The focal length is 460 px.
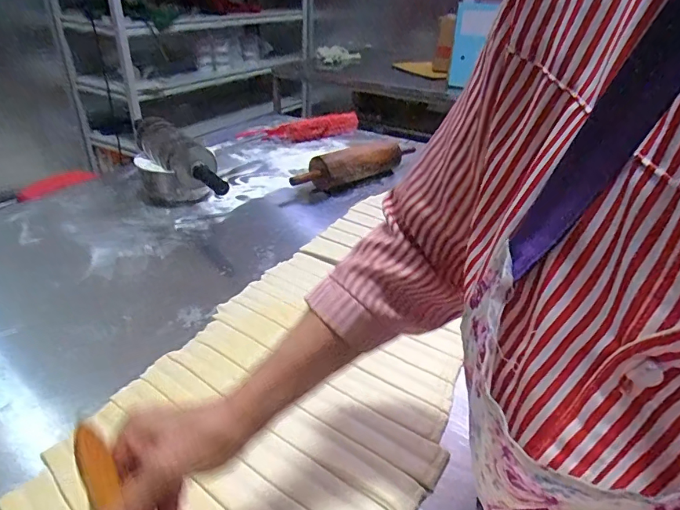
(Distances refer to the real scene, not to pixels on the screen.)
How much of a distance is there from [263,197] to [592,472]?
95.4cm

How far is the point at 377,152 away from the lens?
1126mm

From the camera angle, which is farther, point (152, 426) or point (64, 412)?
point (64, 412)

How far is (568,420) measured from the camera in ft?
0.652

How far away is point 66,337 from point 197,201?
1.579ft

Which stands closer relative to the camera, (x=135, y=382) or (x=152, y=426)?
(x=152, y=426)

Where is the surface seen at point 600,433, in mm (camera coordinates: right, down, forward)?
(108, 74, 189)

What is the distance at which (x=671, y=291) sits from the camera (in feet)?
0.560

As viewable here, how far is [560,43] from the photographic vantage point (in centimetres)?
22.5

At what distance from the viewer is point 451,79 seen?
2101mm

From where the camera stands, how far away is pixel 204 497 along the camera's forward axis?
42.5cm

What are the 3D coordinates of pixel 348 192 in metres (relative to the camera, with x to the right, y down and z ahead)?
(0.021, -0.151, 1.098)

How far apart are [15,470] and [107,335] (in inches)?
7.70

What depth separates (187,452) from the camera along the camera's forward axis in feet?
1.093

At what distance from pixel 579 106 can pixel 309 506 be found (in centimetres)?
41.2

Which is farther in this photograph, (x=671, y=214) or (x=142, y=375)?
(x=142, y=375)

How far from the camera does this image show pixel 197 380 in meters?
0.578

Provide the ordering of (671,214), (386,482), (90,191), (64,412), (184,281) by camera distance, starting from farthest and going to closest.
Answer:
1. (90,191)
2. (184,281)
3. (64,412)
4. (386,482)
5. (671,214)

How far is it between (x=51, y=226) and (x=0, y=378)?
1.448ft

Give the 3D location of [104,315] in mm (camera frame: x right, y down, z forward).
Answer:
(-347, 89, 675)

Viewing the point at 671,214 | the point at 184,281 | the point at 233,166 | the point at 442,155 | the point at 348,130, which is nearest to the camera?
the point at 671,214

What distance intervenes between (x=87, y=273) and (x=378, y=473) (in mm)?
620

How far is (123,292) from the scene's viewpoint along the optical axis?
2.423 feet
